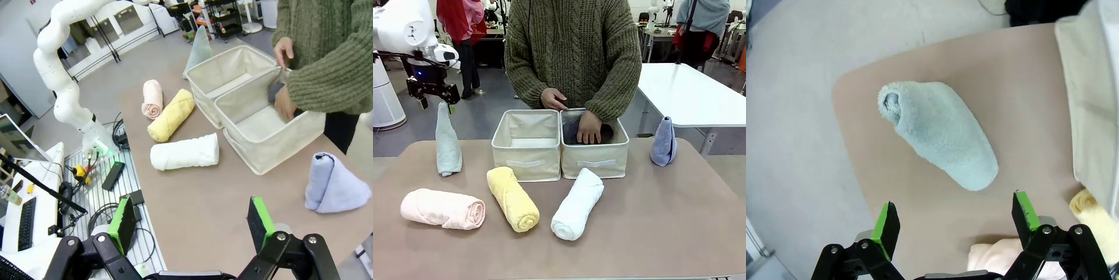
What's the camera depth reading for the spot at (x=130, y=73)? 322.3 centimeters.
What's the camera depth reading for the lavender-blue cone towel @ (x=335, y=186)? 36.6 centimeters.
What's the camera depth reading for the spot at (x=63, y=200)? 66.9 centimeters.
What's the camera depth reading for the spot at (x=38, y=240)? 77.2 centimeters.
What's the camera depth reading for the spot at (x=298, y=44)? 58.9 centimeters.
